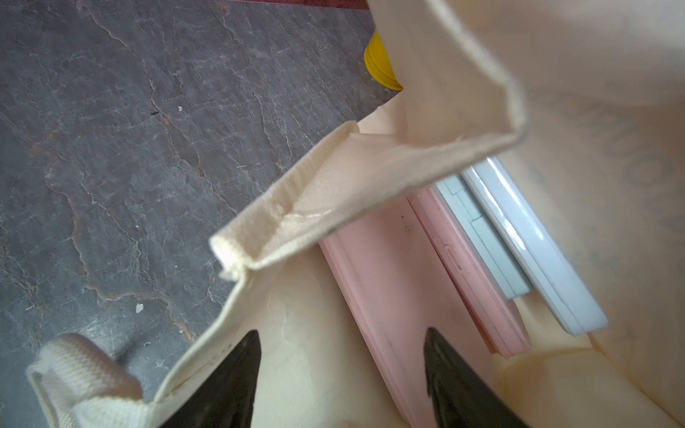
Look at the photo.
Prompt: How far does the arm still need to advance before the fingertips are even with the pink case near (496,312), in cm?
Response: Estimated 11.1 centimeters.

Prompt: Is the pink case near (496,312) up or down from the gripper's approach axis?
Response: It's down.

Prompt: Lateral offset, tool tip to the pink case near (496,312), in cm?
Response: Something like 15.6 centimeters right.

